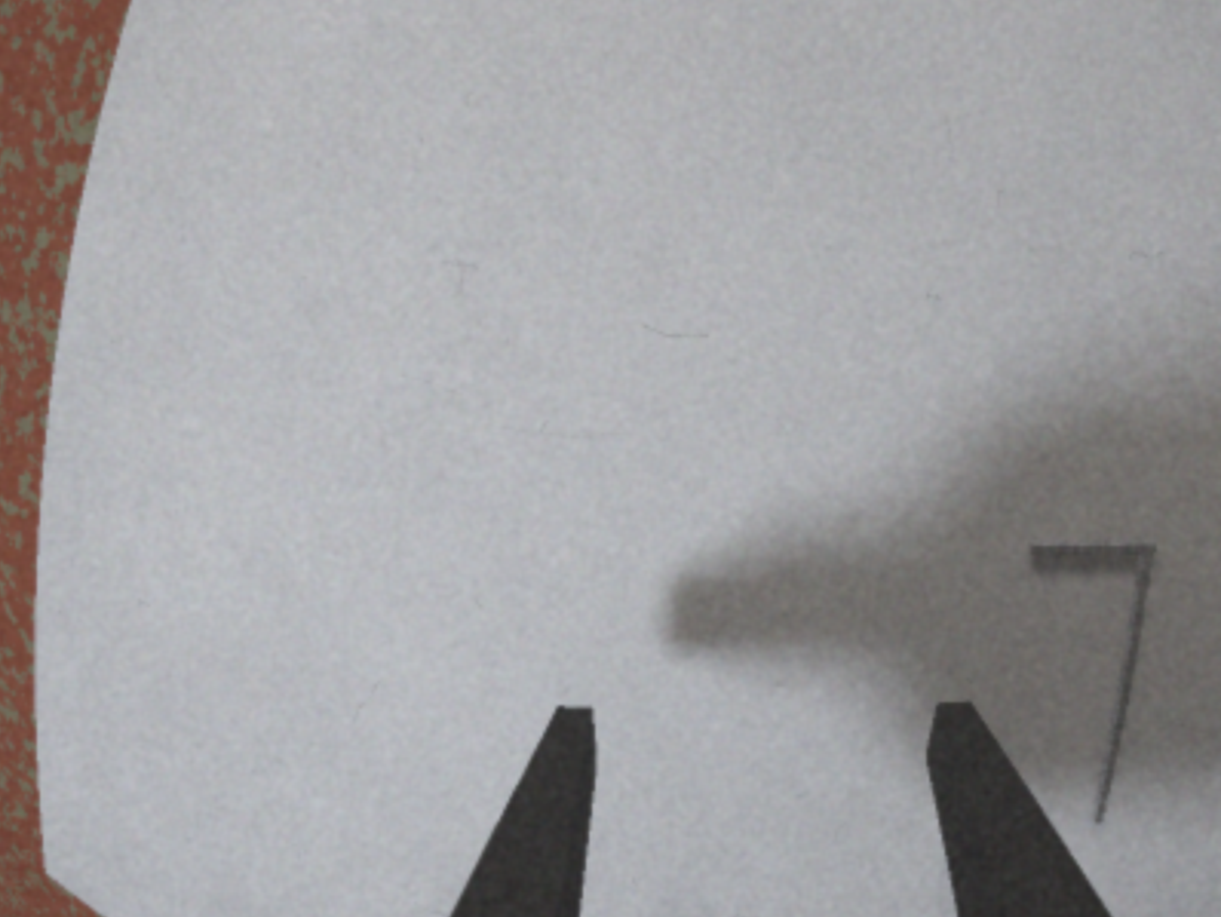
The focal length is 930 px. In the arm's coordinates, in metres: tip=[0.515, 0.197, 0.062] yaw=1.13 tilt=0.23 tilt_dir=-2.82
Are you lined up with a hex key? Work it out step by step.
Hex key: pixel (1133, 636)
Where the gripper would land: (779, 660)
Gap right in the image ≈ 0.072 m
Gap up in the image ≈ 0.010 m
Image right, in the arm's axes = (cos(yaw), sin(yaw)) = (cos(1.13), sin(1.13)) = (0.427, 0.904)
Image up, in the arm's axes = (-sin(yaw), cos(yaw)) = (-0.904, 0.427)
Move = gap right × image right + gap up × image up = 0.072 × (0.427, 0.904) + 0.010 × (-0.904, 0.427) = (0.022, 0.069) m
New position = tip + move = (0.515, 0.197) + (0.022, 0.069) = (0.537, 0.266) m
Distance to move = √(0.022² + 0.069²) = 0.072 m
Lined up (within 0.02 m)? 0.072 ≥ 0.02, so no
